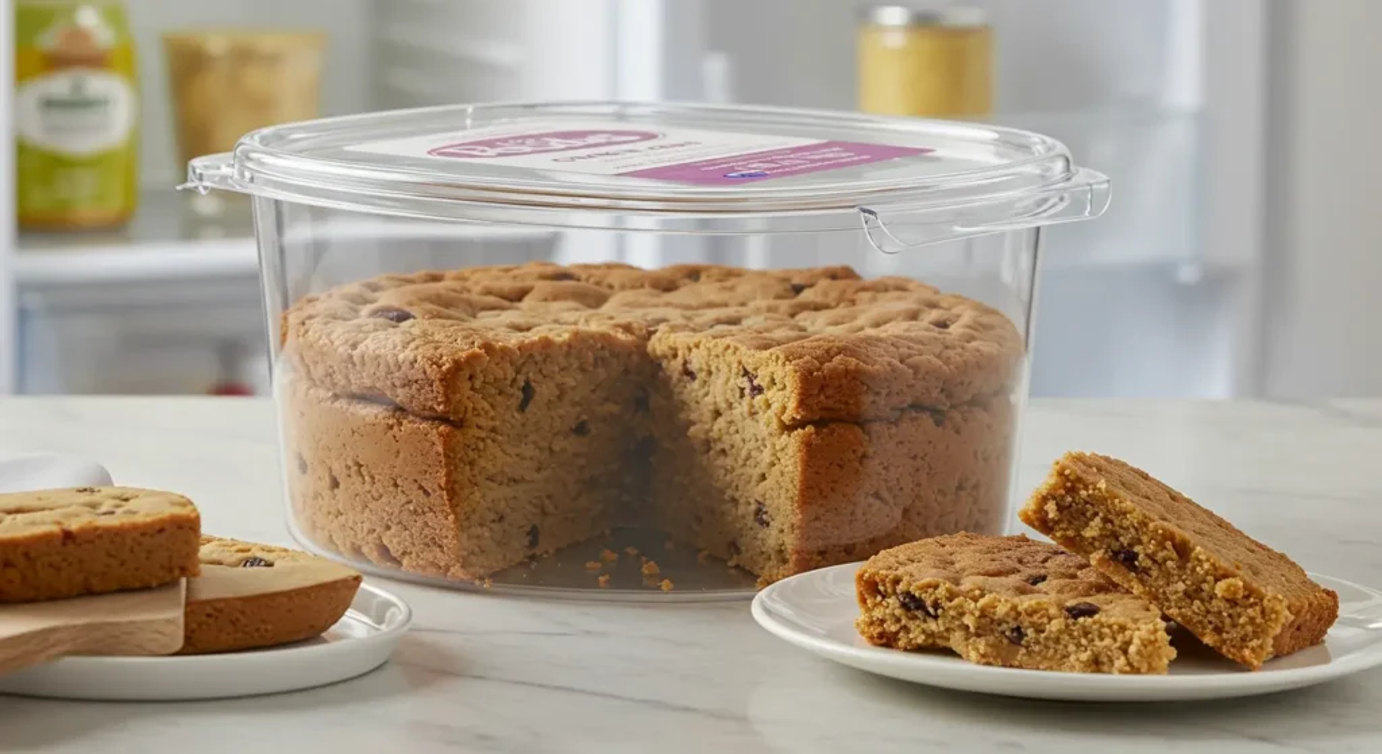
1. What's nearer the camera in this picture, the plastic container lid or the cookie slice on plate at [1008, 607]? Tell me briefly.
the cookie slice on plate
2. Which measures more along its longest side: the pink and purple label at [647, 154] or the plastic container lid? Tell me briefly.
Looks like the plastic container lid.
3. Camera distance of the clear plastic container? No need to be exact. Tell me briefly.
Approximately 817 mm.
4. Before I go further, how long is the clear plastic lid rim? No need to be exact. Tell me briefly.
close to 246 mm
